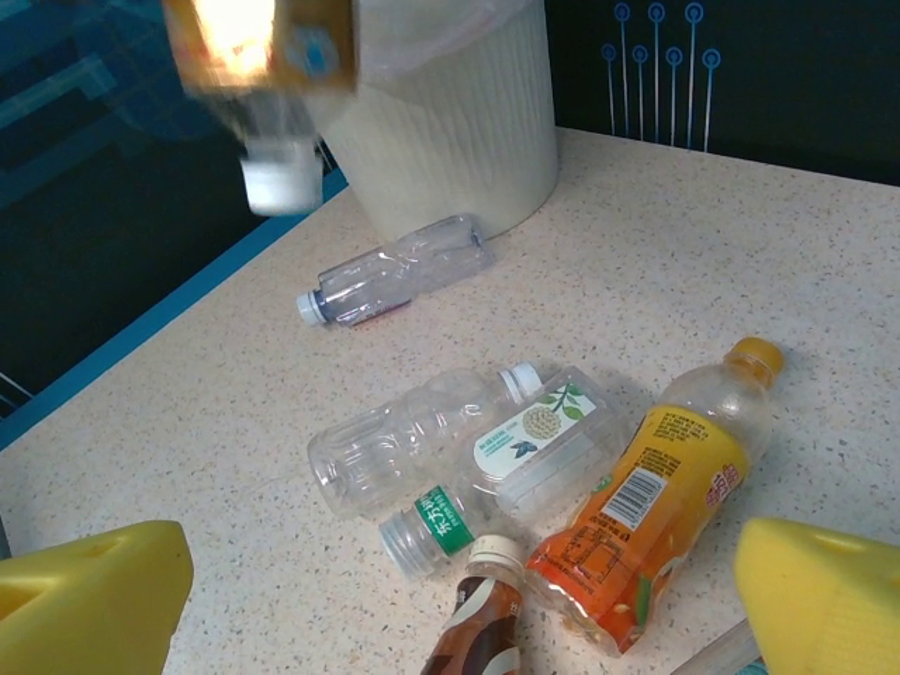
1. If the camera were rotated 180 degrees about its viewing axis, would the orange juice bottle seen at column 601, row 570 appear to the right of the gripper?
no
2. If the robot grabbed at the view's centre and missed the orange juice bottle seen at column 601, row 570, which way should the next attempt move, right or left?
right
